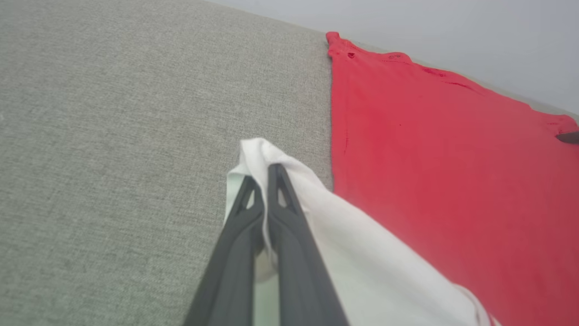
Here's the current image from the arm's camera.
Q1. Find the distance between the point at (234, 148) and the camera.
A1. 18.3 centimetres

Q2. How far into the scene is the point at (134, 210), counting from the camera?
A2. 14.2 centimetres

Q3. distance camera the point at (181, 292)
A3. 12.6 centimetres

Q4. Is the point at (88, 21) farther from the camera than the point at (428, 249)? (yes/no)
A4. yes

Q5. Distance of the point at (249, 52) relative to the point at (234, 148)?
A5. 12.8 centimetres

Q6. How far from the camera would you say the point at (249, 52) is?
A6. 26.3 centimetres

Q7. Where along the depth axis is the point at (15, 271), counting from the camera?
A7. 11.3 centimetres

